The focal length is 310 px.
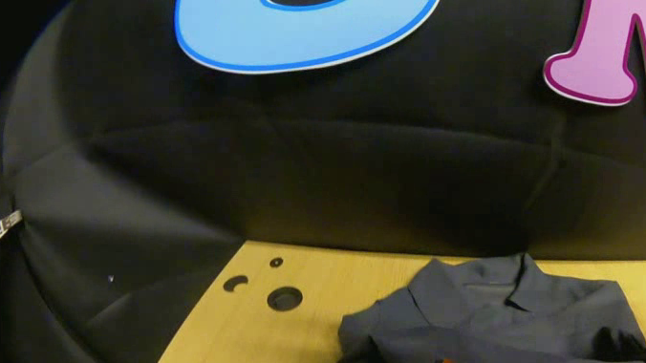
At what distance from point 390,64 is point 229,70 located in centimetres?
17.0

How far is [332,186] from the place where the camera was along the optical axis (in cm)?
40.3

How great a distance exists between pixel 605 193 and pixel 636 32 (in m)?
0.249

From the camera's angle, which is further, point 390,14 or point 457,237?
point 457,237

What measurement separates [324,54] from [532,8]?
203 mm

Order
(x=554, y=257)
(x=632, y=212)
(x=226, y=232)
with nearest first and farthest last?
(x=632, y=212), (x=554, y=257), (x=226, y=232)

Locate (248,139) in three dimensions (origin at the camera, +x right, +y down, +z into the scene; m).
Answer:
(-0.096, -0.061, 0.381)

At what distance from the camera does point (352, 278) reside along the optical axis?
45.3 centimetres

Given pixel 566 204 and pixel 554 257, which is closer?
pixel 566 204

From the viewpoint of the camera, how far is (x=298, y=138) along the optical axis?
36.1cm

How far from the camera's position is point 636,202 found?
25.4 centimetres

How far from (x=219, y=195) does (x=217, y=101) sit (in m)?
0.182

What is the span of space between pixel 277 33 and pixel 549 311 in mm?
507

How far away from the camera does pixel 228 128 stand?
37.5 centimetres

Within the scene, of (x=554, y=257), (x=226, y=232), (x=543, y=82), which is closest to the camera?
(x=543, y=82)

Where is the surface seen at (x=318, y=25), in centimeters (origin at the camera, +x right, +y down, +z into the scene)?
(-1.9, -17.0, 26.3)

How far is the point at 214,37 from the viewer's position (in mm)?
292

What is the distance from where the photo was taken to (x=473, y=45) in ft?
0.778

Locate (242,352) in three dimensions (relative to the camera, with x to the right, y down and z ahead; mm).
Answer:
(-127, 239, 339)

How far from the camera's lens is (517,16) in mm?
205

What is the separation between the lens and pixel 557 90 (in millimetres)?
225

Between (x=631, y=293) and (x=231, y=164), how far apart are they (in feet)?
2.176
